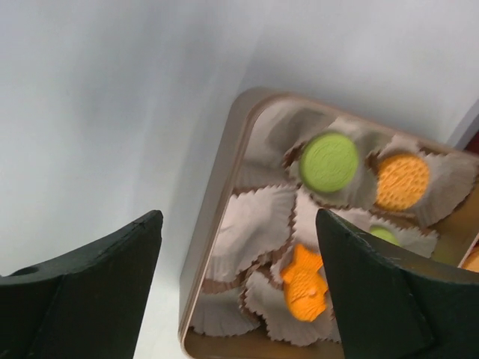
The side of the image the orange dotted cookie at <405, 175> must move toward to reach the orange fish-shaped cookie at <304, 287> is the left.
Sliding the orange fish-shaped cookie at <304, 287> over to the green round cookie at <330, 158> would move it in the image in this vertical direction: up.
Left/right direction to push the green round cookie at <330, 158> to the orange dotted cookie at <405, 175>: right.
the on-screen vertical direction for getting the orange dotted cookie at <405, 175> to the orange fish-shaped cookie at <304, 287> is down
